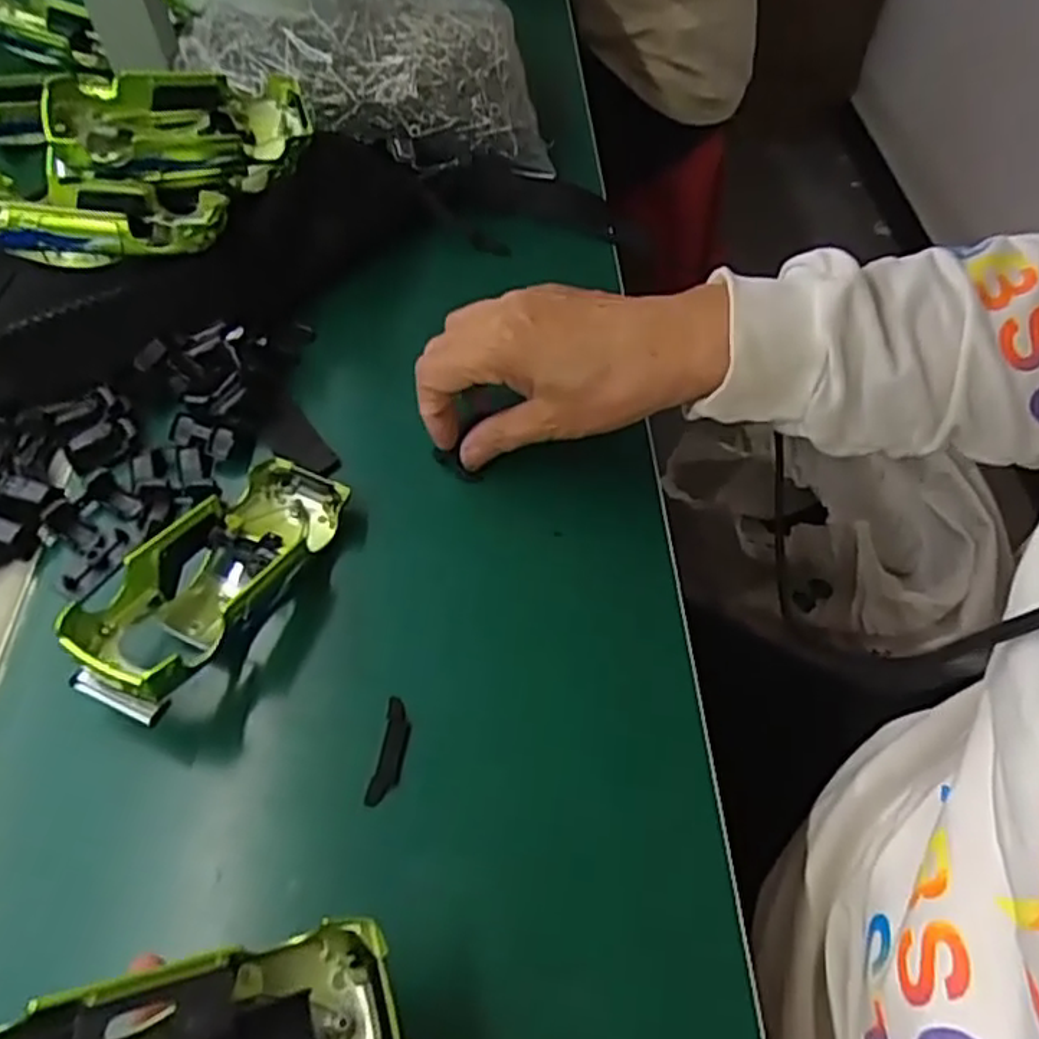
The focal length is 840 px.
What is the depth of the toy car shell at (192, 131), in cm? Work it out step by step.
Edges: (40, 119), (312, 131)
True size ≈ 15.1 cm
Size in pixels = sqrt((312 - 40)^2 + (131 - 119)^2) = 272 px
Distance = focal length * true size / size in pixels = 840 * 15.1 / 272 = 46.6 cm
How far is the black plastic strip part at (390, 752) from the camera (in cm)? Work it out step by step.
Edges: (402, 699), (374, 807)
True size ≈ 4.6 cm
Size in pixels = sqrt((402 - 374)^2 + (807 - 699)^2) = 112 px
Distance = focal length * true size / size in pixels = 840 * 4.6 / 112 = 34.5 cm
